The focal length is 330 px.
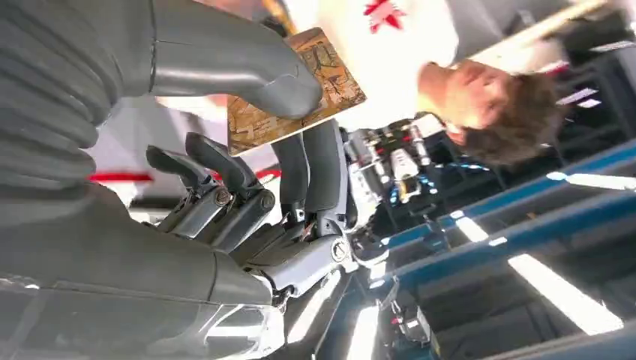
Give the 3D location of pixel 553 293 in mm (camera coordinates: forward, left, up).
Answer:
(2346, -1719, -813)

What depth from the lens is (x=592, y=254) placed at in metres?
2.883

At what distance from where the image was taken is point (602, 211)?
3153mm

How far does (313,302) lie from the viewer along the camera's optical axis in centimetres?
392.4

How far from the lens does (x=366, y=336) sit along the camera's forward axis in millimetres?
2886

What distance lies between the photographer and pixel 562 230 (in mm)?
3306

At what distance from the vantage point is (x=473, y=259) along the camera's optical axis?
3592 millimetres

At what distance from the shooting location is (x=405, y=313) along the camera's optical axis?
6.729ft

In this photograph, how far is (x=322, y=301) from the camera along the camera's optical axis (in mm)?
4047

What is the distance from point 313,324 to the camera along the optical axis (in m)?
3.665
